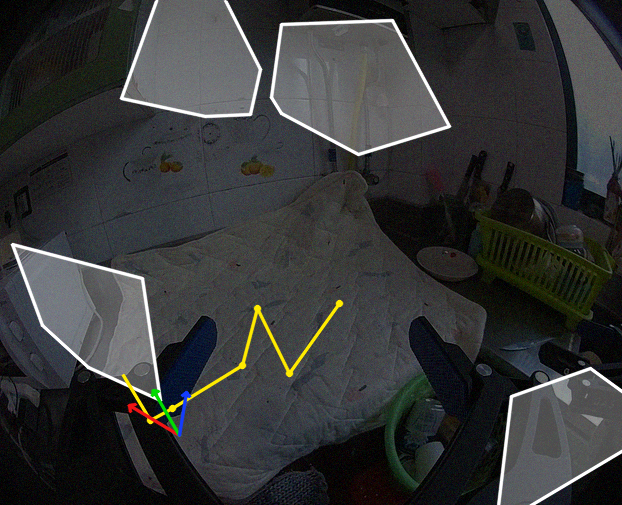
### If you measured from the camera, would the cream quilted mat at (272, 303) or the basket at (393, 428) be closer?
The basket

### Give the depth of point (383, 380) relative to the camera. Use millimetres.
~322 mm

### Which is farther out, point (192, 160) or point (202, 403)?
Point (192, 160)

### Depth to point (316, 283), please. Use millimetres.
~579 mm

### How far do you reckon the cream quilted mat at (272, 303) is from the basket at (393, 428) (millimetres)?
~352 mm

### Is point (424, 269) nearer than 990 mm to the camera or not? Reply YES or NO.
YES

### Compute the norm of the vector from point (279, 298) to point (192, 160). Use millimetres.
~422 mm

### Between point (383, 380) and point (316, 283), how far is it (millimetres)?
~301 mm

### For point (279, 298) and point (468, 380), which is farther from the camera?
Point (279, 298)

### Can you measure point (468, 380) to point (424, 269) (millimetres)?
~589 mm

